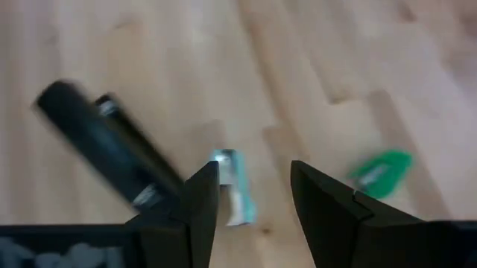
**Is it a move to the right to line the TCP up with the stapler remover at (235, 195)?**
nope

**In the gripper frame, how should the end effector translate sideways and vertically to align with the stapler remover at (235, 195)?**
1.2 centimeters to the left / 3.7 centimeters down

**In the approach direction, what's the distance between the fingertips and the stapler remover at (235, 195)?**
roughly 3.7 centimeters

